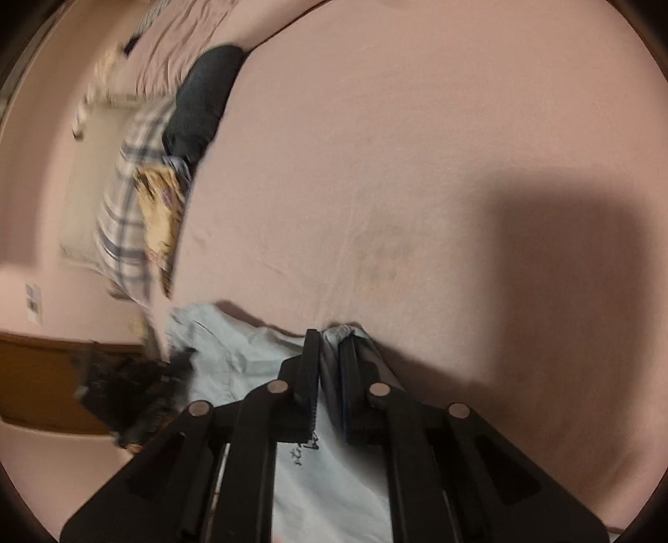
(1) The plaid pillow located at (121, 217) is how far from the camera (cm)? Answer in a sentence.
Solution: The distance between the lens and the plaid pillow located at (121, 217) is 46.4 cm.
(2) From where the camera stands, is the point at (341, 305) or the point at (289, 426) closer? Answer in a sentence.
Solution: Of the point at (341, 305) and the point at (289, 426), the one in front from the camera's view is the point at (289, 426).
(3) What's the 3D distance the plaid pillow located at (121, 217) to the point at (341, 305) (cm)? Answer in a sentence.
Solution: Going straight from the plaid pillow located at (121, 217) to the point at (341, 305) covers 65.7 cm.
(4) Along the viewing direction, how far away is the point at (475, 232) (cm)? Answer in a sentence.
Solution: The distance from the camera to the point at (475, 232) is 8.0 cm.
